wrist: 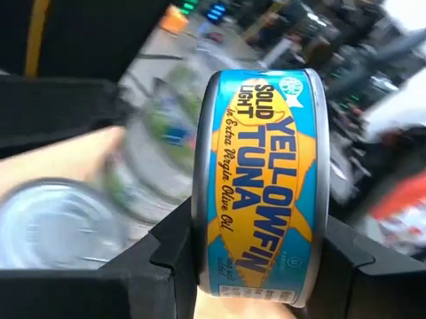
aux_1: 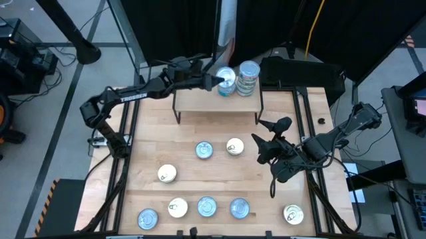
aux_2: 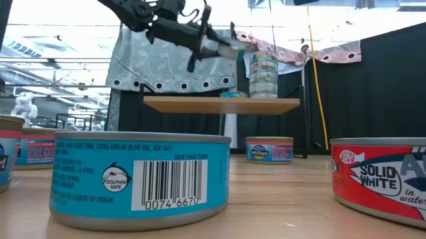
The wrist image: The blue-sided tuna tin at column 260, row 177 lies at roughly 71 millimetres from the camera.
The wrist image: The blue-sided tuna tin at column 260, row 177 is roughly 33 millimetres across.
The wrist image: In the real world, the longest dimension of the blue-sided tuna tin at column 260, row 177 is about 67 millimetres.
